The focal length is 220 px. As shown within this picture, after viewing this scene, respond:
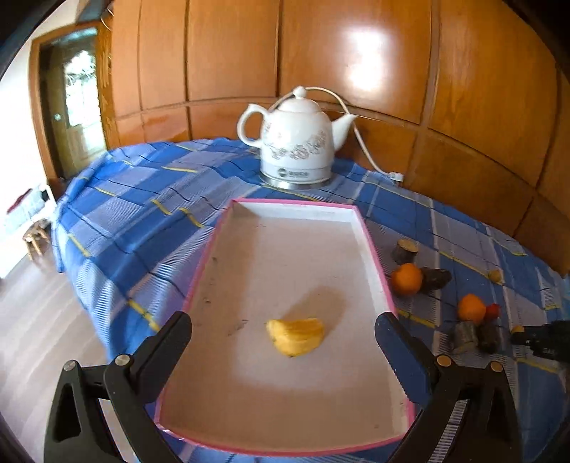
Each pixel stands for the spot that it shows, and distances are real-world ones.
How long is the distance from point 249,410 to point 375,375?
0.370 feet

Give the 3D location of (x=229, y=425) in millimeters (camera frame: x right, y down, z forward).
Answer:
(-42, 139, 126)

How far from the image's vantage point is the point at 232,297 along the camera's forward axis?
222mm

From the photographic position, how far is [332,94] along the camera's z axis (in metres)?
0.412

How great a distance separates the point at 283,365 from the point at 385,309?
0.109m

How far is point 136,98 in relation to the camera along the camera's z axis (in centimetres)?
70.1

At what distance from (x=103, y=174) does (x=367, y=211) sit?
79.4 centimetres

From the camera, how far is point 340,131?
0.370 m

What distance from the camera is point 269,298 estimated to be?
0.734 ft

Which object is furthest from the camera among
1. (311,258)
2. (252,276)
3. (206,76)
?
(206,76)

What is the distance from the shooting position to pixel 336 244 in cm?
29.0

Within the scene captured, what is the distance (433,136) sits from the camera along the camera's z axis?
1.245ft

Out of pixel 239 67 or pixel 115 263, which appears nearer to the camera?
pixel 115 263

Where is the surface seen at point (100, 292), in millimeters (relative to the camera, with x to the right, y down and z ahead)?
(-238, 58, 207)

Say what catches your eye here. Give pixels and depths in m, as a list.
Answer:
- tray [374, 264]: 0.230 m

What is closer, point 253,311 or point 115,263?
point 253,311

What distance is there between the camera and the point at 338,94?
1.402 feet

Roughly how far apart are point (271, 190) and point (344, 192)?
14.5 cm
